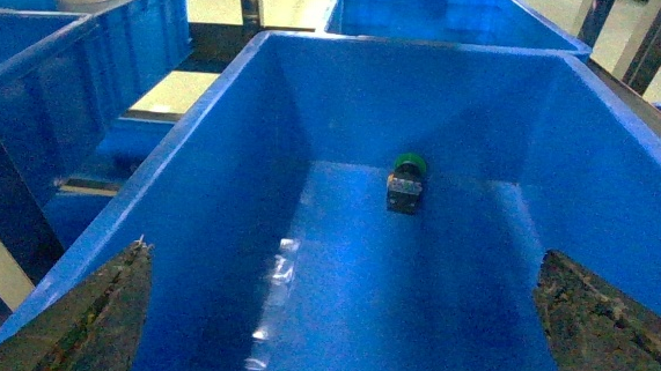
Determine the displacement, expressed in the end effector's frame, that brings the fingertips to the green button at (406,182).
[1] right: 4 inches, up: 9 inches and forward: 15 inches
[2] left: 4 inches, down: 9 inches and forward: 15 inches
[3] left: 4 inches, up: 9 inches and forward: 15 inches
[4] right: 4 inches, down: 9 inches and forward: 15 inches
[4]

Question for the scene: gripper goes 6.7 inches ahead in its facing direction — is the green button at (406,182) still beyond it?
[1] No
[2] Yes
[2]

